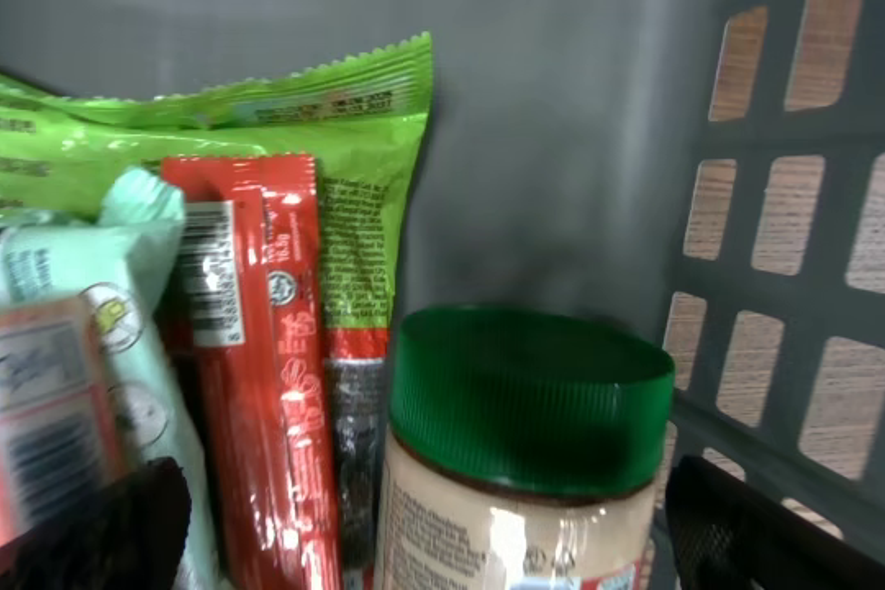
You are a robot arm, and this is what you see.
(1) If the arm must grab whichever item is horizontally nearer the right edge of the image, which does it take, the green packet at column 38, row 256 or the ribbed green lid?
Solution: the ribbed green lid
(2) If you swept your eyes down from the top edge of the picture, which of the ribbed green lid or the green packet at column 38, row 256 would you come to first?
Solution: the green packet
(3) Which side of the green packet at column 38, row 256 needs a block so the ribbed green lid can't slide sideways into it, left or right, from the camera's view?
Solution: right
